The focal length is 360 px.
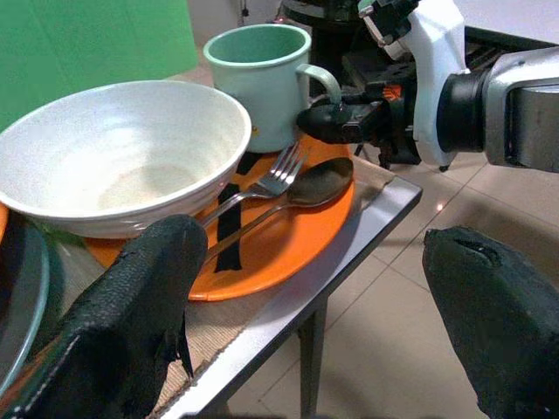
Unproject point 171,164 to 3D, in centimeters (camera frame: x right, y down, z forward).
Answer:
(-8.7, -3.7, 28.3)

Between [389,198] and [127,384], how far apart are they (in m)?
0.25

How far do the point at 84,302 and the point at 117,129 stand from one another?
0.25 m

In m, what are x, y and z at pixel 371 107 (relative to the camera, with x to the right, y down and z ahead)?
(0.059, -0.067, 0.229)

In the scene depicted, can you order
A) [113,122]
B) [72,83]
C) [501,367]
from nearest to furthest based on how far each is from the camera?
1. [501,367]
2. [113,122]
3. [72,83]

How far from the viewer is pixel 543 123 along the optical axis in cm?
16.7

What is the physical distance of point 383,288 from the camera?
3.155 feet

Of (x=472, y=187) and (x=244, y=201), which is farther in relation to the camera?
(x=472, y=187)

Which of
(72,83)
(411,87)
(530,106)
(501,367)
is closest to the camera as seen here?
(501,367)

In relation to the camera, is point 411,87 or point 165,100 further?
point 165,100

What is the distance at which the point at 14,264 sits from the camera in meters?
0.21

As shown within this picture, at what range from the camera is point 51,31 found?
0.34m

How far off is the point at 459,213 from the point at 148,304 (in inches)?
48.88

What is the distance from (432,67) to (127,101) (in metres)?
0.22

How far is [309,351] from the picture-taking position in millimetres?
496

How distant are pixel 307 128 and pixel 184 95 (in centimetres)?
10.0

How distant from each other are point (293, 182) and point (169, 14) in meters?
0.29

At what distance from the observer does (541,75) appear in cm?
16.5

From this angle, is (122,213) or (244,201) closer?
(122,213)

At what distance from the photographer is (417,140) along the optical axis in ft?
0.69

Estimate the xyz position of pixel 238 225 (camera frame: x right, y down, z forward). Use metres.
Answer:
(-0.031, 0.010, 0.255)

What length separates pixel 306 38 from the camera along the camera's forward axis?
0.27m

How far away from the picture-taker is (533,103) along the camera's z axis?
6.59 inches
